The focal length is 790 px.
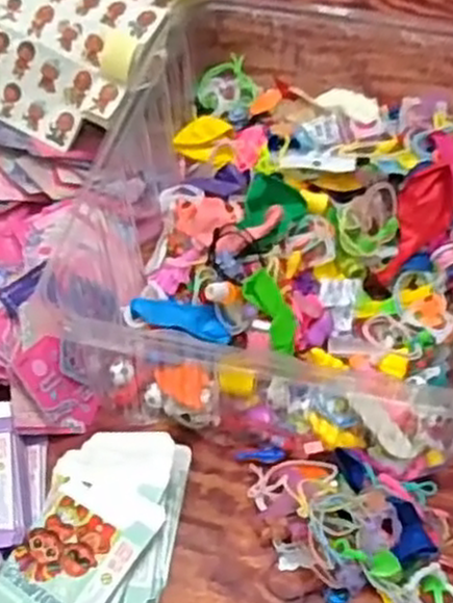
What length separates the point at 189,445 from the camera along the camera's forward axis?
0.652 meters

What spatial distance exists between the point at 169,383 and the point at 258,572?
6.44 inches

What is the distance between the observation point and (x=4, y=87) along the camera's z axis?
32.60 inches

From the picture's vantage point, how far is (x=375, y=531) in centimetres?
57.1

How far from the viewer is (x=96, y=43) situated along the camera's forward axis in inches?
32.07

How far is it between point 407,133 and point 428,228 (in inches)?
4.28

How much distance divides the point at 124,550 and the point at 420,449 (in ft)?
0.820

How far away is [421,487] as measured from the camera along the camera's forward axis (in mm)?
618

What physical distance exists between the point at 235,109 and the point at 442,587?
1.663 ft

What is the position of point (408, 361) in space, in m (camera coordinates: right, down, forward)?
(0.154, 0.054, 0.695)

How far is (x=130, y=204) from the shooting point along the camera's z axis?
0.785 meters

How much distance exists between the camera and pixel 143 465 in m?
0.588

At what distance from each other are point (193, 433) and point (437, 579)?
0.729 feet

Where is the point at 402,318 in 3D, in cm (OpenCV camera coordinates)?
(15.1, 1.9, 71.4)

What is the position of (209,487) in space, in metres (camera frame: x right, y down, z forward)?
(-0.013, 0.149, 0.621)

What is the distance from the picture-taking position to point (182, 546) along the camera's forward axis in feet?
1.932

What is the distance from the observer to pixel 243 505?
2.014ft

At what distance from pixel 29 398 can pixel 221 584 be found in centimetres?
21.3
